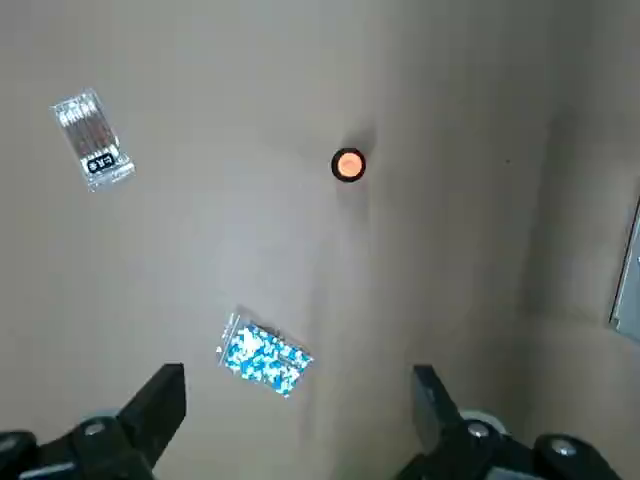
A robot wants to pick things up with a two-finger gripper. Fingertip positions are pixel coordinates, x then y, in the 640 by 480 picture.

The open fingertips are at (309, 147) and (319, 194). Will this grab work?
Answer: No

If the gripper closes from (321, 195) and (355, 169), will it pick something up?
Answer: No

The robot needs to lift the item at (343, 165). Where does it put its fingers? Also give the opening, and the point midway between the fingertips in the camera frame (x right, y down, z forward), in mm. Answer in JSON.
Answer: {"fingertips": [[344, 141], [351, 189]], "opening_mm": 63, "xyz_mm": [35, -106, 517]}

